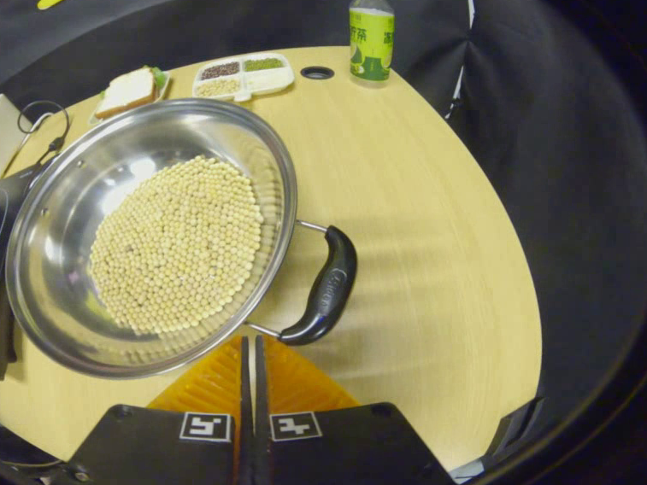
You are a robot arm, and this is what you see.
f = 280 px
the surface at 15,240 distance from viewpoint: 13.4cm
Euclidean distance the surface at 41,213 to the surface at 449,374: 41.6cm
the surface at 449,374 observed depth: 19.2cm
the surface at 301,101 → the surface at 242,146 length: 19.6cm
the surface at 41,213 z-depth: 16.2cm
3D dist the surface at 15,240 to the surface at 225,236: 21.5cm
